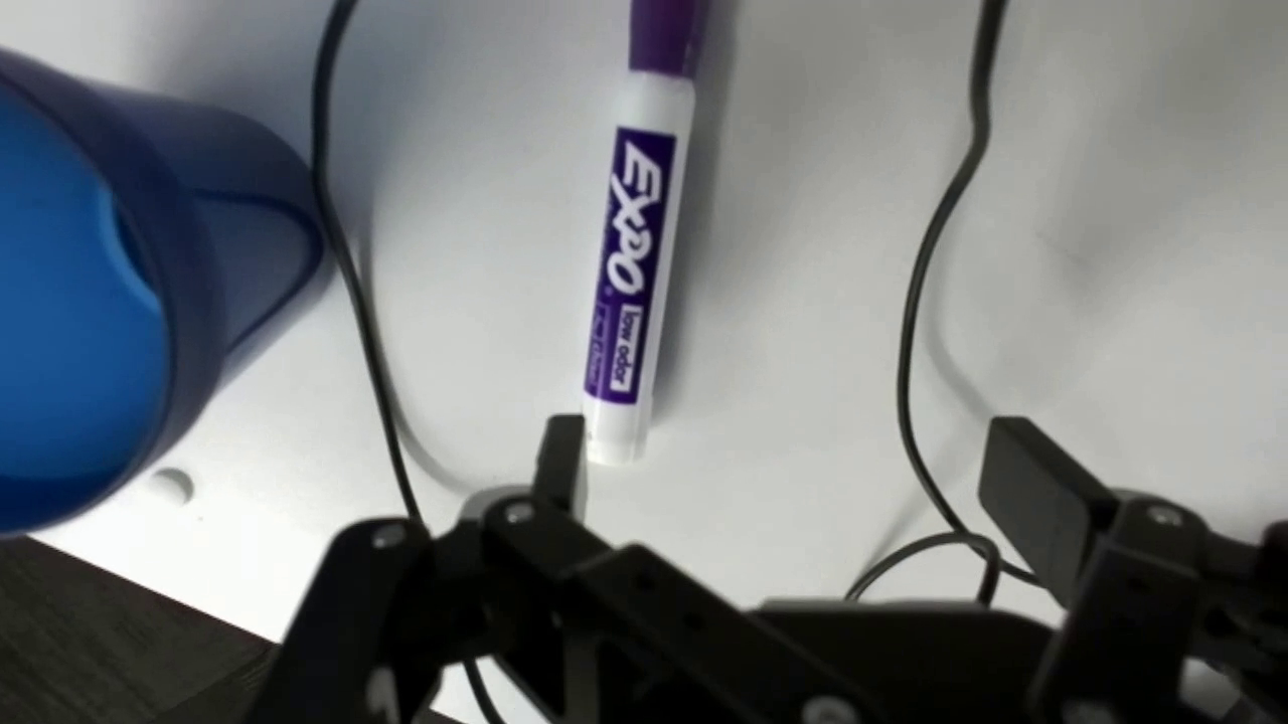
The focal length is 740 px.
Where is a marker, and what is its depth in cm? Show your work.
Location: (634, 251)
Edges: (605, 225), (675, 234)
Size in the image = sqrt((675 - 605)^2 + (234 - 225)^2) = 71 px
Physical size: about 1.7 cm
Distance = focal length * physical size / size in the image = 740 * 1.7 / 71 = 17.7 cm
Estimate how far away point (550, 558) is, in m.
0.102
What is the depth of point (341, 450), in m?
0.206
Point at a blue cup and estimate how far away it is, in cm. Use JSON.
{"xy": [190, 251], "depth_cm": 11.7}
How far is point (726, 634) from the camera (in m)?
0.082
